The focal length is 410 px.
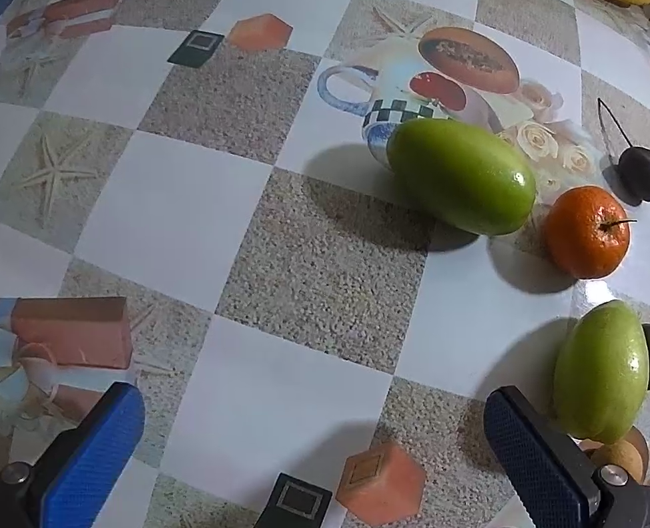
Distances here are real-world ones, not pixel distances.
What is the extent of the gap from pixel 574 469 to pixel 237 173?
149mm

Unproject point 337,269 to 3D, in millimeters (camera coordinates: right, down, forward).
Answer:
(4, 2, 148)

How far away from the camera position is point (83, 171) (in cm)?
15.5

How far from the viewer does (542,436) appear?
8.2 centimetres

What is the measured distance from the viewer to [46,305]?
0.139 meters

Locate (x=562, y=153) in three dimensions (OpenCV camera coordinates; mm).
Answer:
(113, -52, 165)

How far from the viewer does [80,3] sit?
0.185 m

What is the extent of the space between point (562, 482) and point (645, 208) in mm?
165

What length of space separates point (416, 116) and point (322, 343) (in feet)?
0.336

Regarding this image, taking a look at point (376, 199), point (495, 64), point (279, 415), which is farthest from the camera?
point (495, 64)

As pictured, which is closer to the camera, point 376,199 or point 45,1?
point 376,199

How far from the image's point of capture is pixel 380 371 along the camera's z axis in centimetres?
13.9

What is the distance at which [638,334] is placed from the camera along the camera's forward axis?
0.113 m

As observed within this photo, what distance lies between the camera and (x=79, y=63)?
17.2cm

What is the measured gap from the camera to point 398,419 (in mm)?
134

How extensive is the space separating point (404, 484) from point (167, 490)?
85 millimetres

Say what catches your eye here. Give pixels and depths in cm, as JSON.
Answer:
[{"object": "pale green mango", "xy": [602, 367], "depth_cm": 10.8}]

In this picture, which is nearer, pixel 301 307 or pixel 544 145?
pixel 301 307
